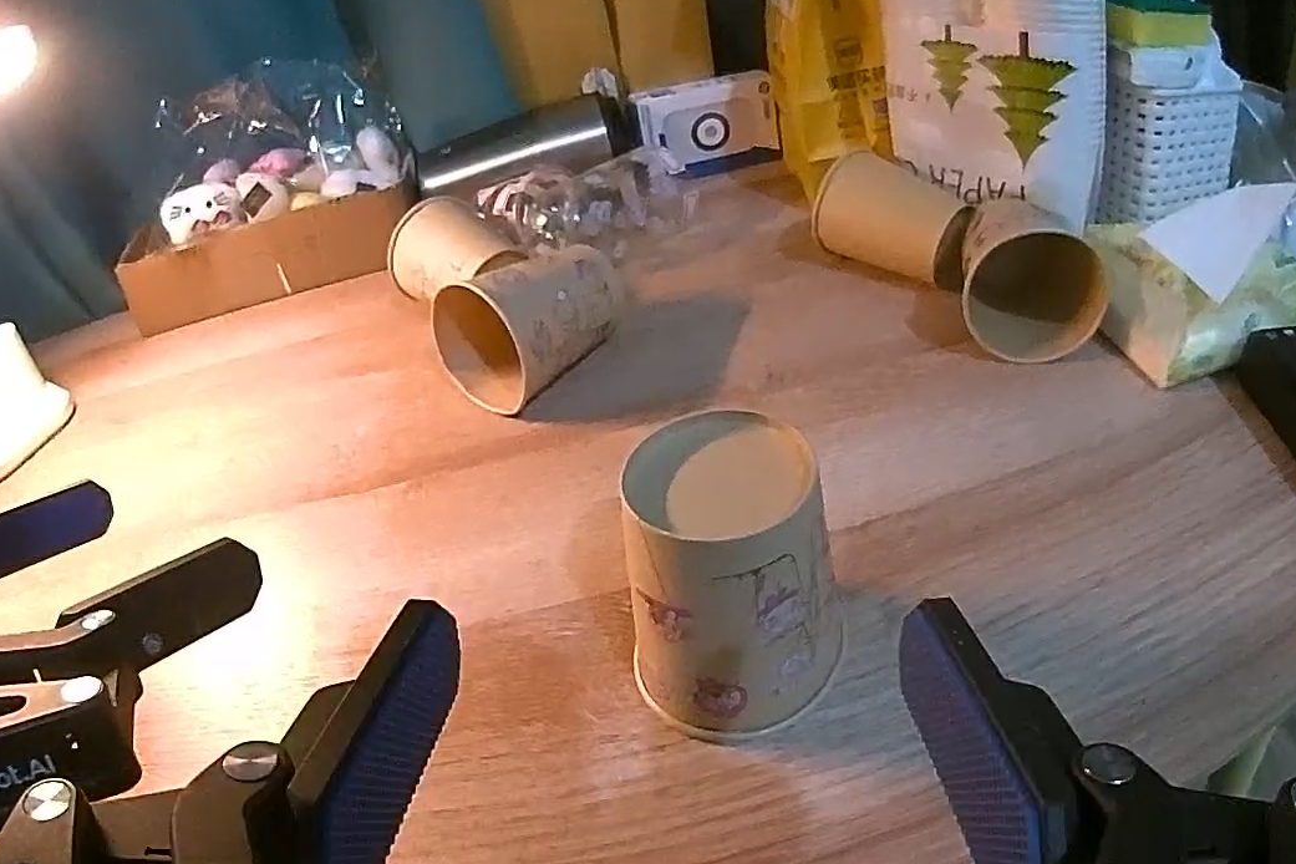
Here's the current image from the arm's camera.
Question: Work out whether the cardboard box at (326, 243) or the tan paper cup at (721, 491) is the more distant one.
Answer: the cardboard box

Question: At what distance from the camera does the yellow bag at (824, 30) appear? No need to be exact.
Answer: approximately 47 cm

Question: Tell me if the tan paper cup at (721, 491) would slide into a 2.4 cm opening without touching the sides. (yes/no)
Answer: no

